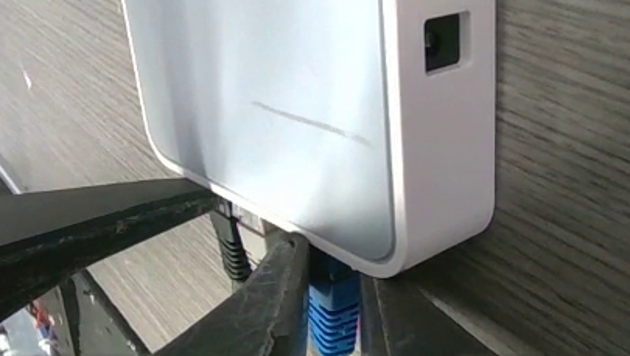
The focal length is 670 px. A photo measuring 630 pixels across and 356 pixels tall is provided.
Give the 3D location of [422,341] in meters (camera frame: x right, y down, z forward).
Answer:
(0.014, 0.021, 0.085)

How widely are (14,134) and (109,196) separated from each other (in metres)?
0.33

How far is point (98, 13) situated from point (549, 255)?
20.3 cm

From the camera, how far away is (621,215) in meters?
0.10

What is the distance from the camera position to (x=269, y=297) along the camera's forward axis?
10.4 cm

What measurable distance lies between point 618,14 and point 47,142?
348 mm

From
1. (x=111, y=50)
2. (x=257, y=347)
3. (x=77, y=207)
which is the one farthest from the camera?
(x=111, y=50)

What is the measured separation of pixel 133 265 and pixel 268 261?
0.21m

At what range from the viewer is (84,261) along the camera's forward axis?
14.2 centimetres

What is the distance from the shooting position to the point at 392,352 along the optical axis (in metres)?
0.08

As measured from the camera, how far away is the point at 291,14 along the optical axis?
114 millimetres

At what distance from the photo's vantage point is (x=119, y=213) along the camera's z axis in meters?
0.15

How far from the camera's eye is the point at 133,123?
259 mm

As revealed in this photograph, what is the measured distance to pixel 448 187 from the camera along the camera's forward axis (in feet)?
0.36

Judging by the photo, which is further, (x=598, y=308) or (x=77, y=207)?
(x=77, y=207)

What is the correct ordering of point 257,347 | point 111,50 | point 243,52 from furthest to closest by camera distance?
1. point 111,50
2. point 243,52
3. point 257,347

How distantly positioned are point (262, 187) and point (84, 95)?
0.622 feet

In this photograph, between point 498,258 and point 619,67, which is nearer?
point 619,67

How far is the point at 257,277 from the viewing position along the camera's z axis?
11.4 cm

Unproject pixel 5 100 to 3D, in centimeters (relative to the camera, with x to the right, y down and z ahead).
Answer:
(-20.0, -5.0, 44.3)

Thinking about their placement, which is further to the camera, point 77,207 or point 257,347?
point 77,207

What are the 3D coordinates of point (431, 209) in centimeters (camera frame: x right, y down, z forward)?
(1.9, 0.5, 10.9)
